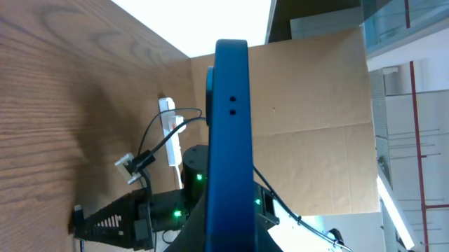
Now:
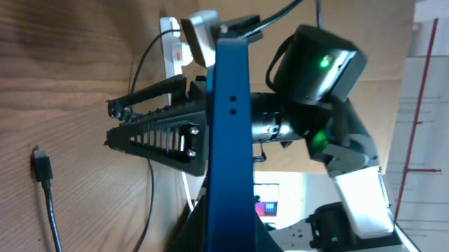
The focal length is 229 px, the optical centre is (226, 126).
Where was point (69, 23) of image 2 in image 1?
[96, 121]
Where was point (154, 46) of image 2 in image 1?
[154, 122]
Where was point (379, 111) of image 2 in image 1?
[359, 152]
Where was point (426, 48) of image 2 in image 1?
[410, 86]
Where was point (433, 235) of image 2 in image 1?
out of view
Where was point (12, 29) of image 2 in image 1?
[67, 134]
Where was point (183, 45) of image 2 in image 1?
[177, 117]
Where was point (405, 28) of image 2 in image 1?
[363, 81]
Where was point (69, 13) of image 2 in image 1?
[97, 115]
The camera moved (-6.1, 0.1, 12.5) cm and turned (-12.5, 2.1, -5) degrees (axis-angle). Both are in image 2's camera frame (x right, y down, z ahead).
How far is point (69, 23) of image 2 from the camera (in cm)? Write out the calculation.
Match in image 1: (96, 121)
Lens distortion: small
With the camera's turn undone = (96, 121) rotated by (12.5, -2.1, 5) degrees = (83, 57)
Disparity in y = 57 - 23 = 34 px
Pixels from centre = 57 - 126 = -69 px
Depth = (focal length * move down - pixels from centre * move ahead) / disparity = (229 * 0.1 - (-69) * 12.5) / 34 = (22.9 - (-862.5)) / 34 = 885.4 / 34 = 26.0 cm
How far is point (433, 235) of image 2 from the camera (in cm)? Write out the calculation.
Match in image 1: out of view, so can't triangulate
Depth: about 316.1 cm
